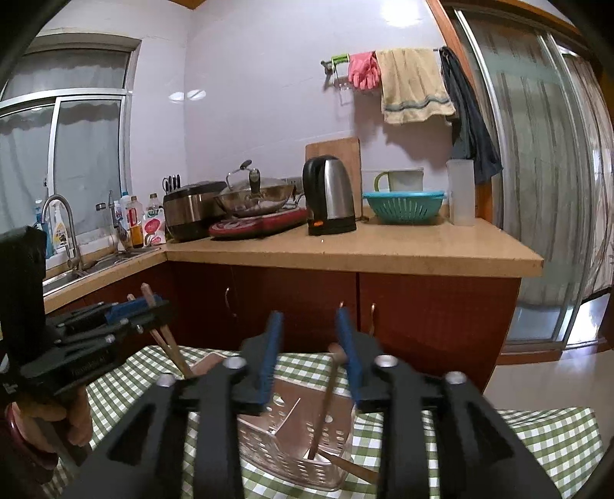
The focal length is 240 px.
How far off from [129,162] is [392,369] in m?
1.606

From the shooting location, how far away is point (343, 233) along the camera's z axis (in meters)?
0.672

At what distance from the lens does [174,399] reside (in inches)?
2.20

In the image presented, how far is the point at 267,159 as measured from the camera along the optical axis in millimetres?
1131

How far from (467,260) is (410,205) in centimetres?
33.4

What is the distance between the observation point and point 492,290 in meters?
0.370

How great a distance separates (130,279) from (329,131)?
101.8 centimetres

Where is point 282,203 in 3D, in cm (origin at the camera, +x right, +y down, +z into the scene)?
(-9.7, -20.7, 86.1)

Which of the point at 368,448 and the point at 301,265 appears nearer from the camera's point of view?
the point at 368,448

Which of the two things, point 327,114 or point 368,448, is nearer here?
point 368,448

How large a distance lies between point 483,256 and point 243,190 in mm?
711

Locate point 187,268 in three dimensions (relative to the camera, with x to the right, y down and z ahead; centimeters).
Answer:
(-42.8, 3.3, 75.9)

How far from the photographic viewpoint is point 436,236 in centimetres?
54.0

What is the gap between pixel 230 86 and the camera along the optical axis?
1087 mm

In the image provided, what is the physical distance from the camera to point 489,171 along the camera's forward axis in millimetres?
646

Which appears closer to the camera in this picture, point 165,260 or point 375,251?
point 375,251

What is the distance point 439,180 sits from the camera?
2.695 feet

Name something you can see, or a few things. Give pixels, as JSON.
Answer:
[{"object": "basket", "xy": [291, 448]}, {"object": "brown-handled utensil", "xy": [325, 399]}]
